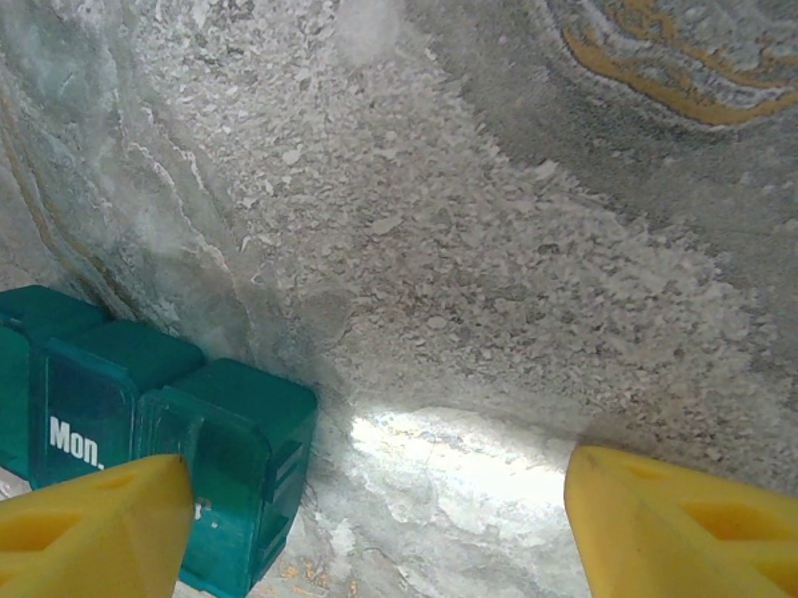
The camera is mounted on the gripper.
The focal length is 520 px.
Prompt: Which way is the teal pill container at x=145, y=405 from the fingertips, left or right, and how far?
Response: left: 4.3 centimetres

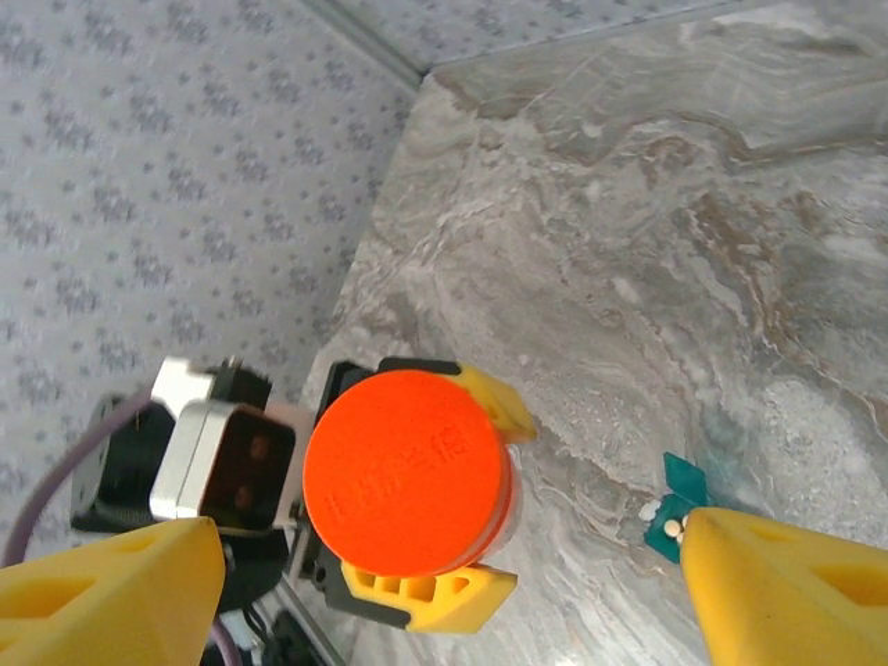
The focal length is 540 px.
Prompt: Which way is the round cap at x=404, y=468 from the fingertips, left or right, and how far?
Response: left: 1.1 centimetres

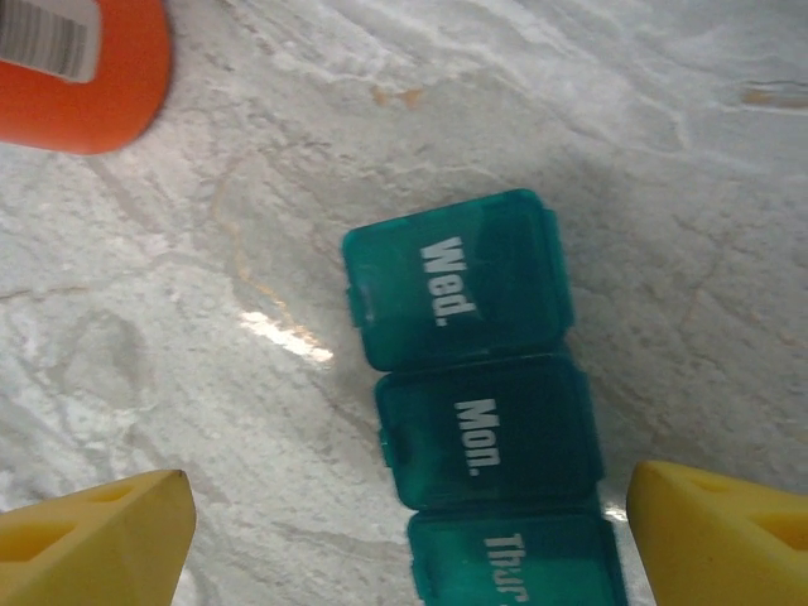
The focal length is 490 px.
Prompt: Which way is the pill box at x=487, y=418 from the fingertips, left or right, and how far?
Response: right: 1.5 centimetres

